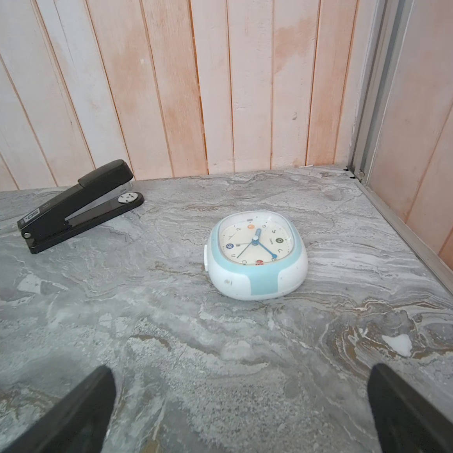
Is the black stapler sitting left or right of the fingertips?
left
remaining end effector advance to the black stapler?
264mm
